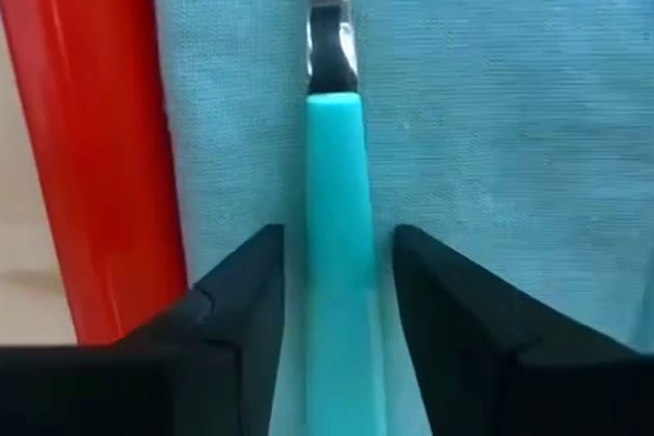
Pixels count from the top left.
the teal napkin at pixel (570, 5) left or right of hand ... right
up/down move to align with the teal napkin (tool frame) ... up 0.052 m
